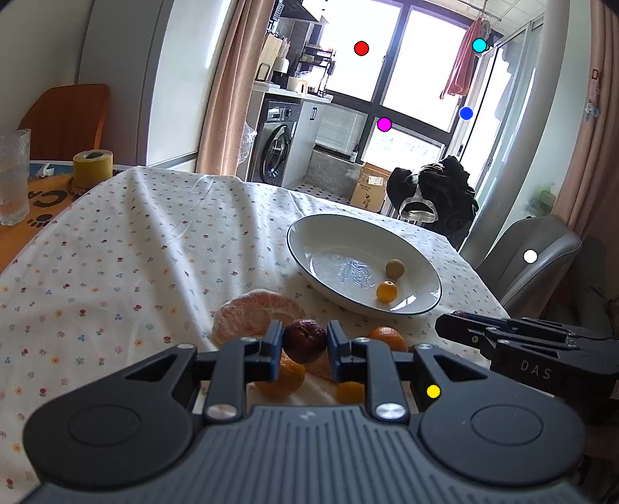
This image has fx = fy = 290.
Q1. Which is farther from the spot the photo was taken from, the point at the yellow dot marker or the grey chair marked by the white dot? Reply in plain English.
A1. The grey chair marked by the white dot is deeper.

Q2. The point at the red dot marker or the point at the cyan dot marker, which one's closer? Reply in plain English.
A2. The point at the cyan dot marker, I think.

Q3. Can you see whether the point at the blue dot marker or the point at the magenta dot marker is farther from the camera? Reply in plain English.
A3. The point at the magenta dot marker is the more distant one.

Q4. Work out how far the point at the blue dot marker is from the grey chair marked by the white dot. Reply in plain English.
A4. 6.0 ft

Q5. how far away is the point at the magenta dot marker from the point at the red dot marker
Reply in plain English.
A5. My estimate is 2.8 ft.

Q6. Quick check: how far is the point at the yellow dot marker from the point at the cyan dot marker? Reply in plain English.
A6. 8.3 ft or so.

